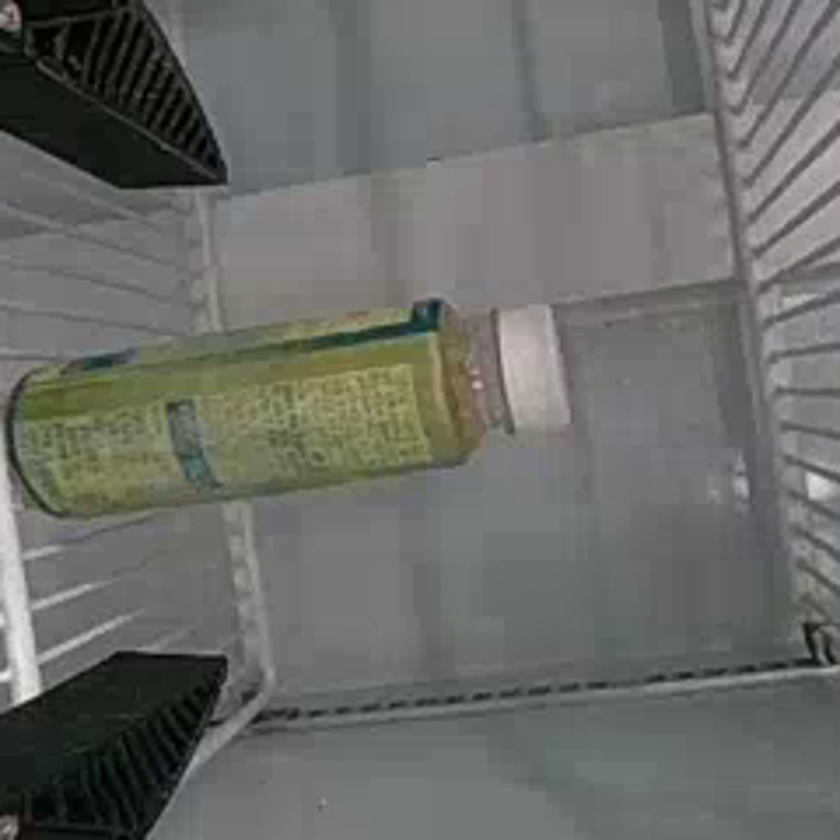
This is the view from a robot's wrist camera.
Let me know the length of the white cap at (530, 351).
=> 3.8 cm
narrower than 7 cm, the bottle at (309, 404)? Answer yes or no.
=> yes
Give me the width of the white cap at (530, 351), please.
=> 1.7 cm
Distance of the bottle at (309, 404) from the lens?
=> 22.9 cm
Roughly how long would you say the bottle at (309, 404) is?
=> 17.7 cm
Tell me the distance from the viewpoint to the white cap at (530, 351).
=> 23.3 cm
